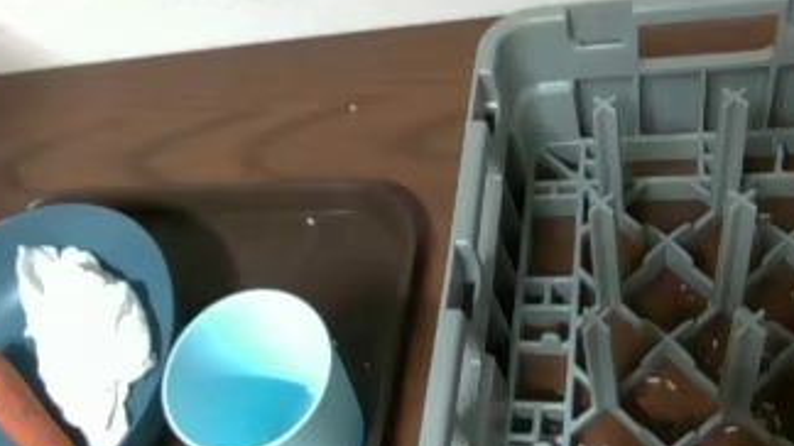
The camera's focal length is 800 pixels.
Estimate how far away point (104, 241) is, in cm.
46.6
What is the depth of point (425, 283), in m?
0.432
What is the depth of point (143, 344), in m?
0.432
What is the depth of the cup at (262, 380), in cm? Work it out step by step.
Real span ≈ 9.3 cm
Endpoints: (177, 343), (363, 425)
Span in pixels = √((363 − 177)² + (425 − 343)²) = 203 px
Distance = focal length × real span ÷ span in pixels = 800 × 9.3 ÷ 203 = 36.7 cm
